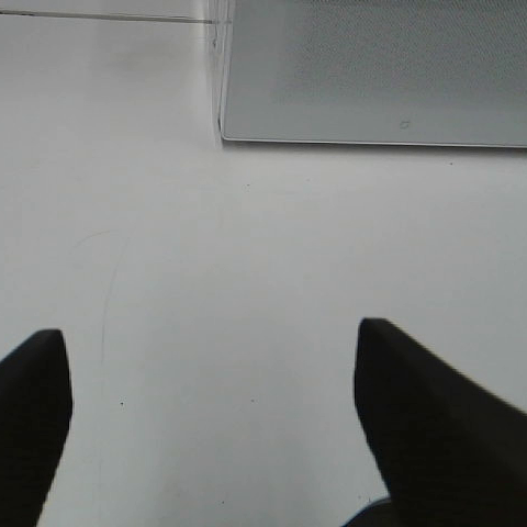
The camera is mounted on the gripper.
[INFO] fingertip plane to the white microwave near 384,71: 362 mm.
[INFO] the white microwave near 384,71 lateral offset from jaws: Right 145 mm.
